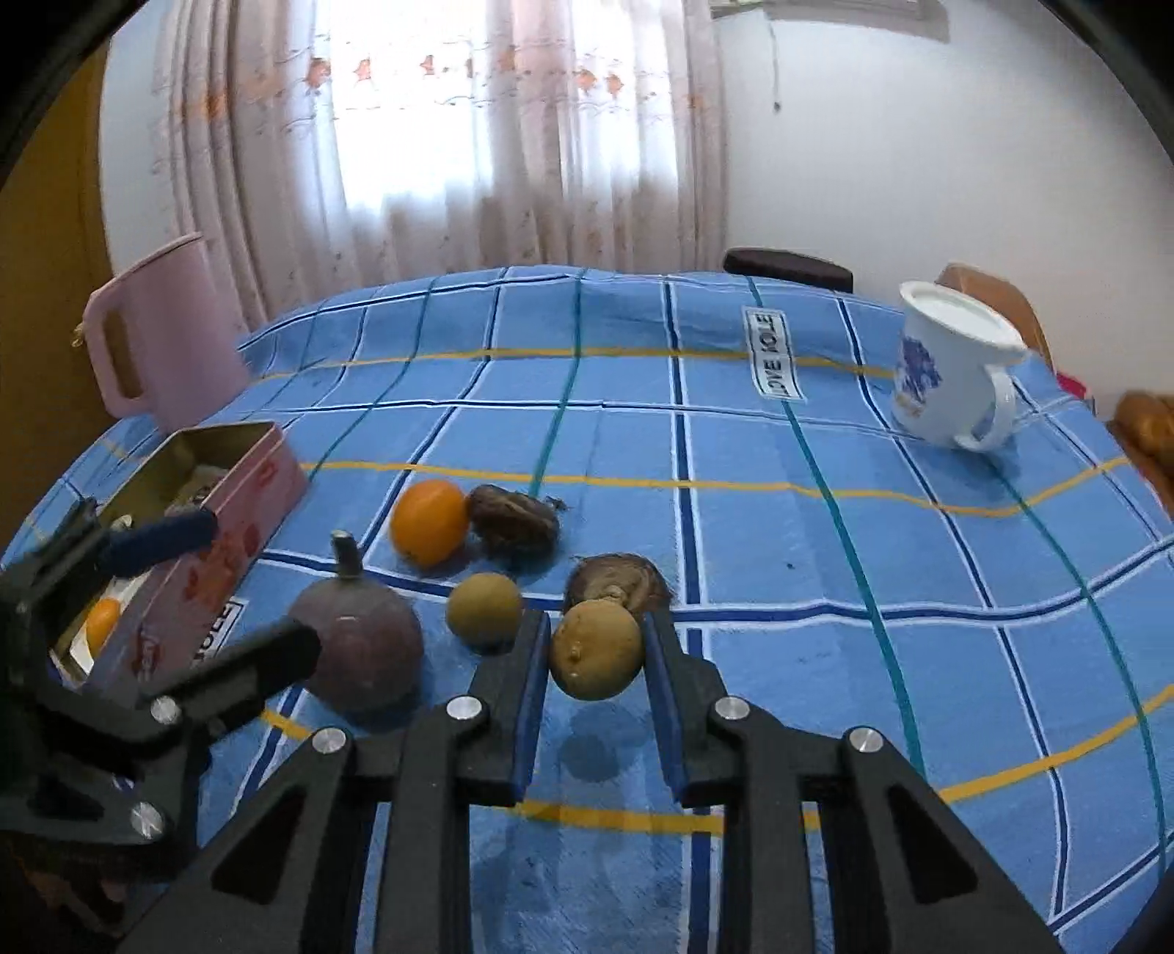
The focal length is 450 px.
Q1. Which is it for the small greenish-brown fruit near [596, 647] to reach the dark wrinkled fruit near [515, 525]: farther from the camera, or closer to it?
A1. farther

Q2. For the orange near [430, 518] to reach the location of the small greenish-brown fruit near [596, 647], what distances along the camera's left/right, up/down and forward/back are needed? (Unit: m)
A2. right 0.069; down 0.030; back 0.072

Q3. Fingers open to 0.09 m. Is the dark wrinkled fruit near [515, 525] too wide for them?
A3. no

